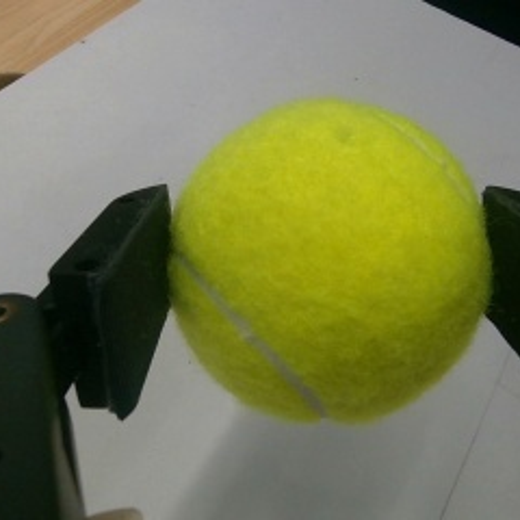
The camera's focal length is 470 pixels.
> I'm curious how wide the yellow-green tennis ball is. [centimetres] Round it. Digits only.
5
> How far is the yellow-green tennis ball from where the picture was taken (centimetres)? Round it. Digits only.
7
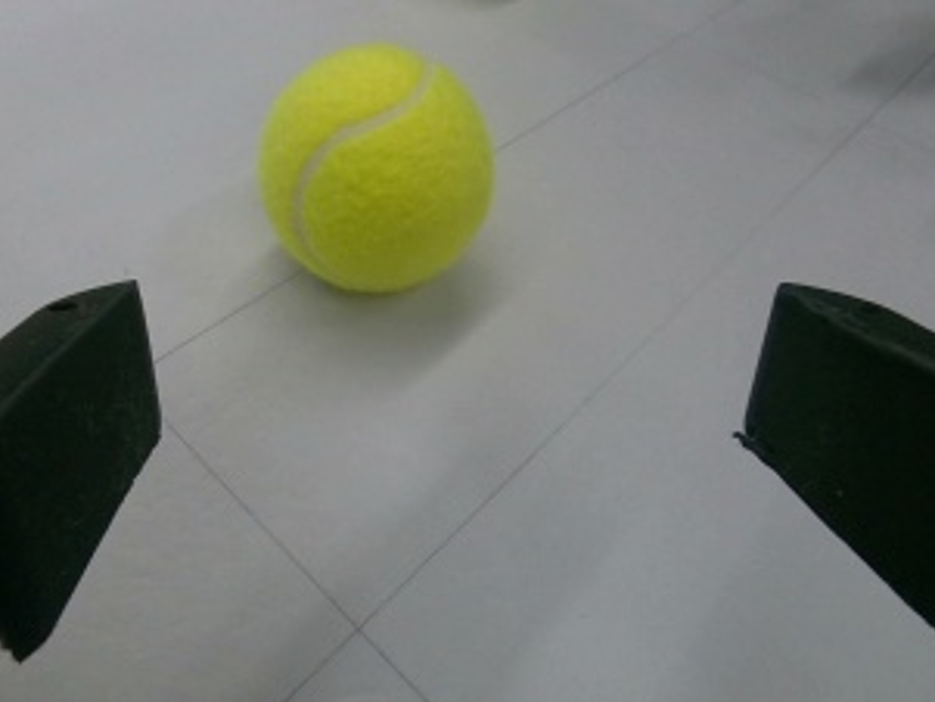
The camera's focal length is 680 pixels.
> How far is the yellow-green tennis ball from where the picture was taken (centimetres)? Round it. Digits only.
16
